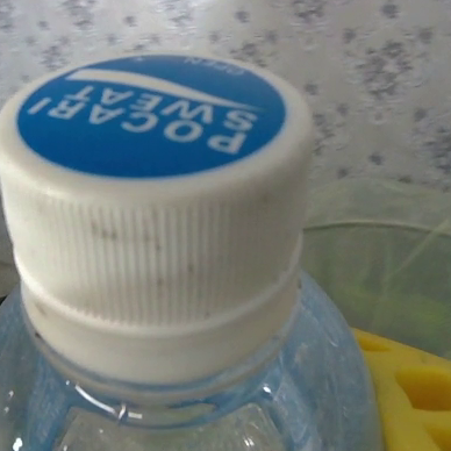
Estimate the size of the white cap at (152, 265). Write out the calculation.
Actual size ≈ 5.4 cm
Edges: (152, 55), (152, 383)
Size in pixels = 383 − 55 = 328 px
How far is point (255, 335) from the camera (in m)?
0.066
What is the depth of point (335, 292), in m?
0.352
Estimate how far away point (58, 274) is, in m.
0.059
